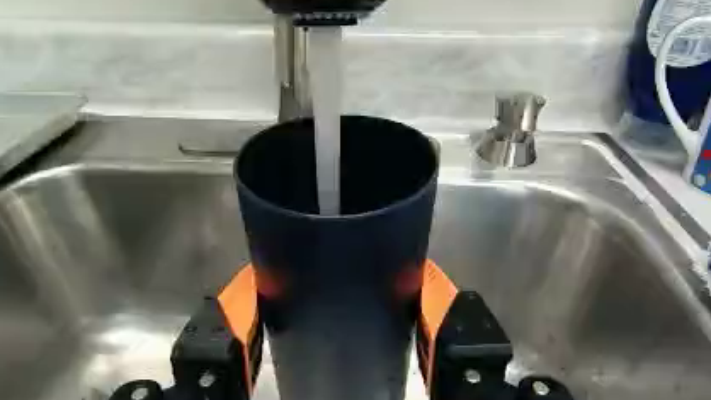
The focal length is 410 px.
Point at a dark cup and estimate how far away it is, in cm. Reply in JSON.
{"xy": [337, 276], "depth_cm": 12.9}
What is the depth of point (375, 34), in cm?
41.9
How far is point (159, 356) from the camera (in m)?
0.438
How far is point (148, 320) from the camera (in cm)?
45.4
